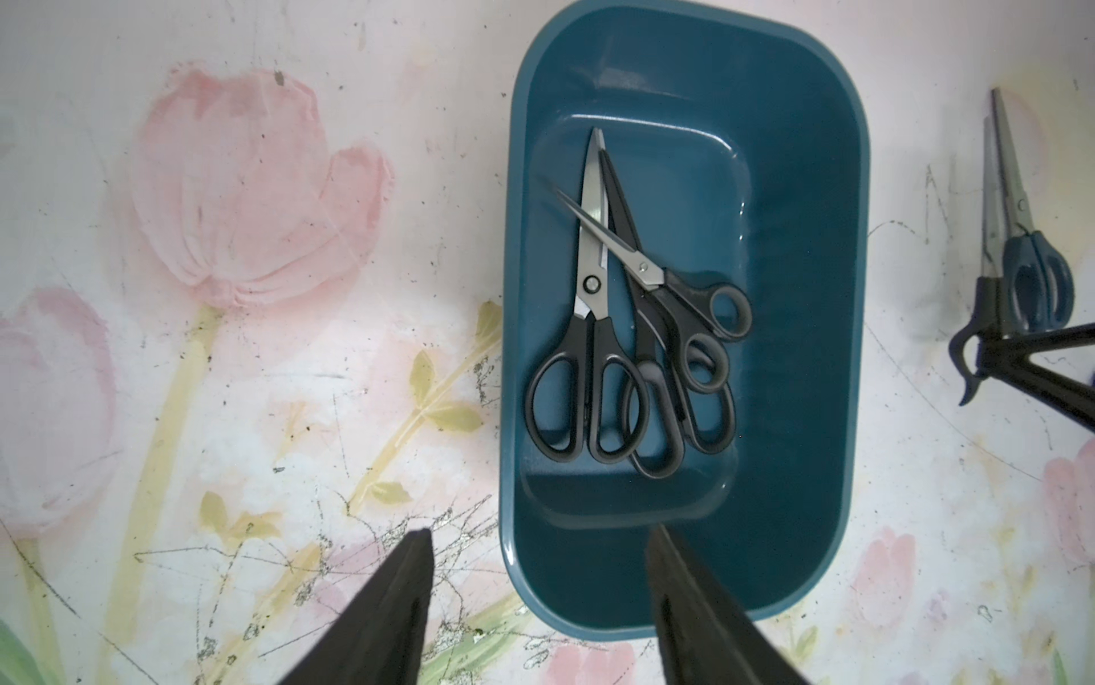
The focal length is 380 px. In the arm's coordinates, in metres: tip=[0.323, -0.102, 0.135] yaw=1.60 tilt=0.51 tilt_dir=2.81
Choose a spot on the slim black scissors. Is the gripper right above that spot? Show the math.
Slim black scissors: at (587, 348)
Where the gripper would land: (515, 476)
Offset right in the image: about 0.047 m
Offset up in the image: about 0.045 m
Image right, in the arm's axes = (cos(yaw), sin(yaw)) = (cos(1.60), sin(1.60)) = (-0.029, 1.000)
Image up, in the arm's axes = (-sin(yaw), cos(yaw)) = (-1.000, -0.029)
Move = offset right * image right + offset up * image up = 0.047 * (-0.029, 1.000) + 0.045 * (-1.000, -0.029) = (-0.046, 0.046) m
Goal = tip + move = (0.323, -0.102) + (-0.046, 0.046) = (0.277, -0.056) m
Distance to move = sqrt((-0.046)^2 + 0.046^2) = 0.065 m
Lined up (within 0.02 m)? 0.065 >= 0.02, so no
